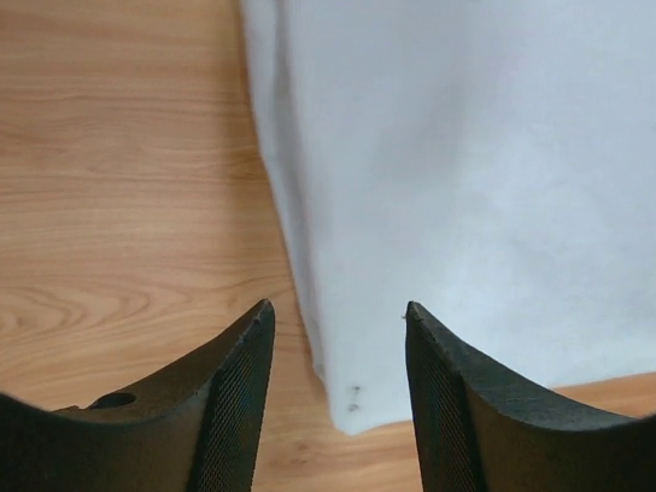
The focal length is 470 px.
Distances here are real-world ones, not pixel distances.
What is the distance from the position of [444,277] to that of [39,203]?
0.591ft

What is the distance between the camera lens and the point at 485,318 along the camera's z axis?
0.233 metres

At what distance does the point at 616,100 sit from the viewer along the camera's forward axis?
202 mm

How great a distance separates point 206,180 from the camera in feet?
0.679

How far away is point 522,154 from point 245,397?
164mm

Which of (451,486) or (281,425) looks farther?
(281,425)

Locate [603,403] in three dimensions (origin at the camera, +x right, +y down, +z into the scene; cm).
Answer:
(18.3, 10.5, 30.3)

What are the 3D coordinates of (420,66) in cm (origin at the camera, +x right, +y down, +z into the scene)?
(3.7, -7.2, 18.9)

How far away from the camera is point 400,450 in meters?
0.285

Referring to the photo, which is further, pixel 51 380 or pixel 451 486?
pixel 51 380

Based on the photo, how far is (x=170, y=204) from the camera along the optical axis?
208 millimetres

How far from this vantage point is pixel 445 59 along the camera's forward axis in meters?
0.190

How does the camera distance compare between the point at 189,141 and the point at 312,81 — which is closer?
the point at 312,81

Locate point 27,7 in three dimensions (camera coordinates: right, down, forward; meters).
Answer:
(-0.109, -0.087, 0.174)

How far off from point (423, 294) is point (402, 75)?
0.100 m

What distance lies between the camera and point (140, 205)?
20.6 cm

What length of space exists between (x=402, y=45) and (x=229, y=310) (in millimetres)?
142

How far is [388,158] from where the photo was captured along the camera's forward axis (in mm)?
194

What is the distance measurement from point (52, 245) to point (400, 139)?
15.6 cm

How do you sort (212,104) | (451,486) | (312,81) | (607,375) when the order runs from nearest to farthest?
(451,486), (312,81), (212,104), (607,375)

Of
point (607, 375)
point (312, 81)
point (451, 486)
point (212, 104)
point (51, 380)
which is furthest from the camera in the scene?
point (607, 375)

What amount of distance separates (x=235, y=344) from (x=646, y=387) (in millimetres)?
317

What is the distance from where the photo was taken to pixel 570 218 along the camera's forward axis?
21.7cm
